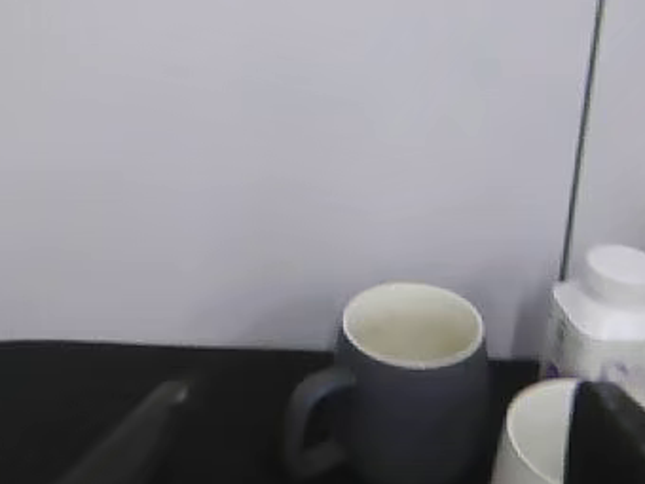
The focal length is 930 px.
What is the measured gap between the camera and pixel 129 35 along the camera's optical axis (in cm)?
53.1

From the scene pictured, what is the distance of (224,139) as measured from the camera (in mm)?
555

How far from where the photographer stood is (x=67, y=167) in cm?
56.7

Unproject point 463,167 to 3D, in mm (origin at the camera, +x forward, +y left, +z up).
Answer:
(554, -85, 44)

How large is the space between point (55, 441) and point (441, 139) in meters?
0.28

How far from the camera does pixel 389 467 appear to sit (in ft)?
1.59

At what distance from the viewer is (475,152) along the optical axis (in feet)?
1.80

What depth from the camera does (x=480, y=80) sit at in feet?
1.74

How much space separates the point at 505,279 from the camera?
0.58m

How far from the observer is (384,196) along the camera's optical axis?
0.57 meters

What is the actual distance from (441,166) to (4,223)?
269mm

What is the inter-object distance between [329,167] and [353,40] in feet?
0.26

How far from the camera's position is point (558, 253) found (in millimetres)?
575

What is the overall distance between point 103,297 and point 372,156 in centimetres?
19.5

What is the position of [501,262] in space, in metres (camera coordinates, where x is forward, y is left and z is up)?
(0.580, -0.112, -0.013)

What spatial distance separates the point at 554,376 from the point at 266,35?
248 mm

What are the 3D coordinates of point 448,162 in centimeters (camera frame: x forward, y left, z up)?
(55.4, -7.6, 4.8)

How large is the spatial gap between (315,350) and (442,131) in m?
0.17
